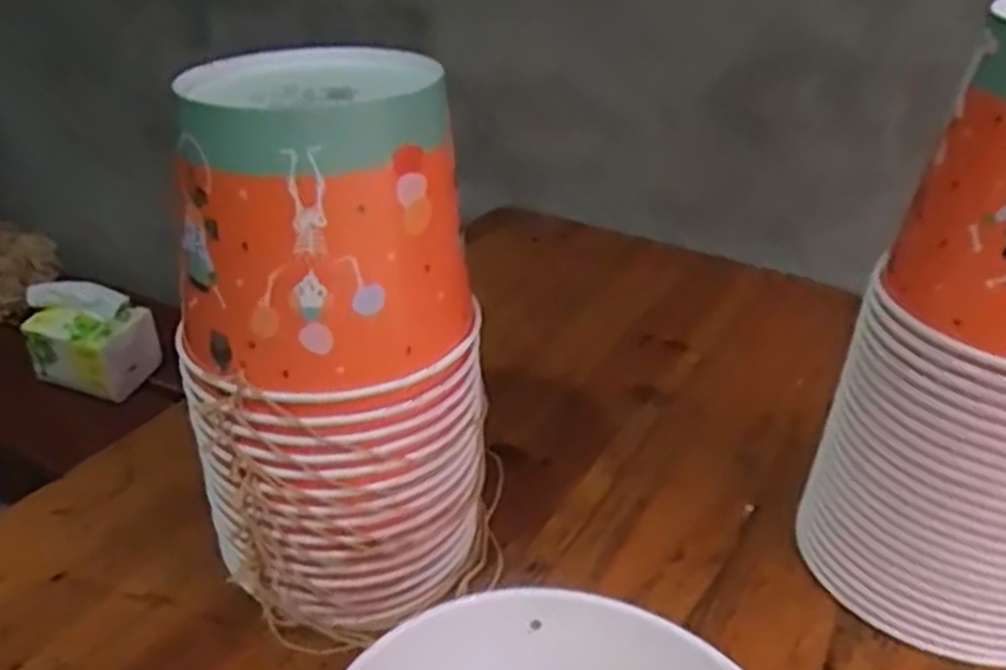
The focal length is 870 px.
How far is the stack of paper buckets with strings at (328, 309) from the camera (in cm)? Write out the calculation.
Opposite edges: (313, 45), (344, 641)
Actual size ~ 33.0 cm
Size in pixels = sqrt((344 - 313)**2 + (641 - 45)**2) = 597 px
Distance from the camera = focal length * actual size / size in pixels = 870 * 33.0 / 597 = 48.1 cm
